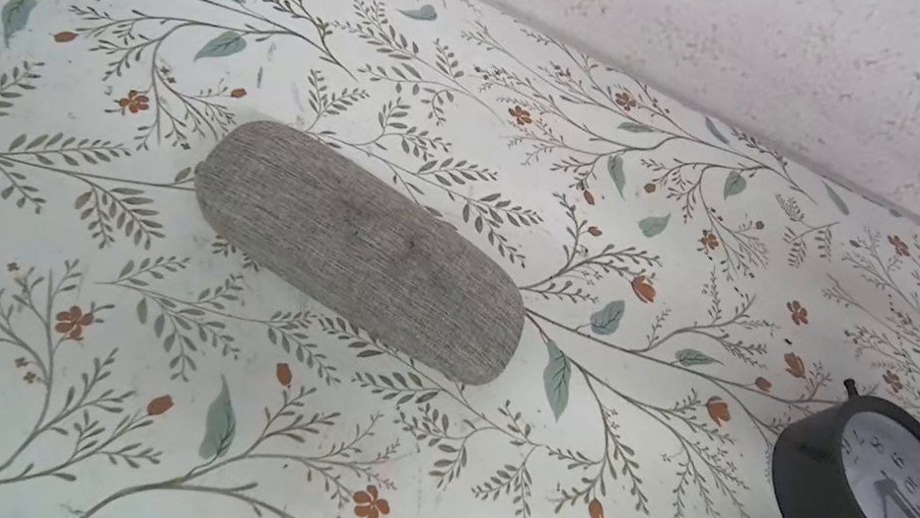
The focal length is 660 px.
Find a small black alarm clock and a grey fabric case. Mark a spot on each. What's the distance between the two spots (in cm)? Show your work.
Small black alarm clock: at (873, 503), depth: about 31.0 cm
Grey fabric case: at (314, 219), depth: about 28.3 cm
Offset in the image plane: about 28.4 cm
Depth offset = 31.0 - 28.3 = 2.7 cm
Straight-line distance = sqrt(offset in the image plane^2 + depth offset^2) = sqrt(28.4^2 + 2.7^2) = 28.5 cm
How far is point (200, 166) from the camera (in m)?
0.289
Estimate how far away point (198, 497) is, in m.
0.250
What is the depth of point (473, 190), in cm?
37.1
